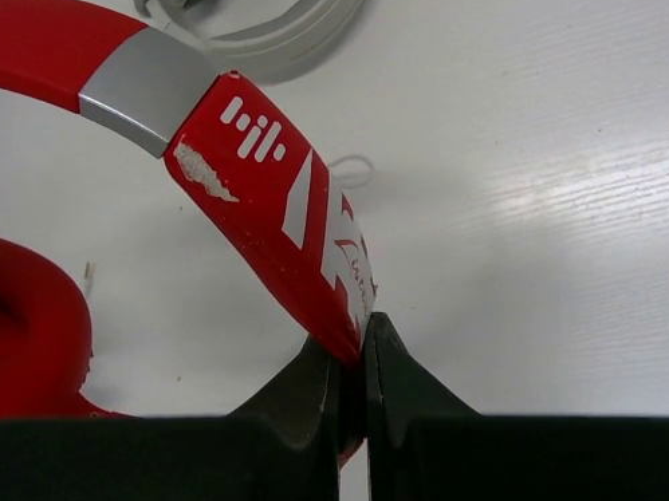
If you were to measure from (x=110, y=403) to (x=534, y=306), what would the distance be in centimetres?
36.9

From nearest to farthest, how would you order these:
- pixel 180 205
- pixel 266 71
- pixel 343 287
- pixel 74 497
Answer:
pixel 74 497, pixel 343 287, pixel 266 71, pixel 180 205

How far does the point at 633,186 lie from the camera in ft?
1.049

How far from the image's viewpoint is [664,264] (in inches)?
12.40

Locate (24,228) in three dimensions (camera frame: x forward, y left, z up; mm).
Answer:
(506, 289, 21)

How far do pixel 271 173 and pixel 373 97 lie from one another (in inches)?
12.08

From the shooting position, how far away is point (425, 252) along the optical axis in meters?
0.370

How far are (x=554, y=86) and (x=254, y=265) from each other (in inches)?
12.13

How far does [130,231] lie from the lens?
0.461 m

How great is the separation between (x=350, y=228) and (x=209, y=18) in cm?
37.7

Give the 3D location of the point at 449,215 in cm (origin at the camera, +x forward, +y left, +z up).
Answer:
(36.2, -8.0, 2.5)

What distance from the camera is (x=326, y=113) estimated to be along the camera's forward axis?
1.289 feet

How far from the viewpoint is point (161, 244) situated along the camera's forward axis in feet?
1.478

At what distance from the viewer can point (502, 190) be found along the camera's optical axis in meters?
0.349

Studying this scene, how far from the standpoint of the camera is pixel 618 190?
1.060ft

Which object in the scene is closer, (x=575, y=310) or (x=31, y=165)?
(x=575, y=310)

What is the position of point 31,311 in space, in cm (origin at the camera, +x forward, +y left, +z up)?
(17.5, 9.8, -2.0)

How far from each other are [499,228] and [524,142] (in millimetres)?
59

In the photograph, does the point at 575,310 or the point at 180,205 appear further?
the point at 180,205

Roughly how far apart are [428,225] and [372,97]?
0.335 feet

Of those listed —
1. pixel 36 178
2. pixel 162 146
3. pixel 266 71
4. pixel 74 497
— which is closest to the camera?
pixel 74 497

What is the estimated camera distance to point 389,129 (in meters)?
0.376
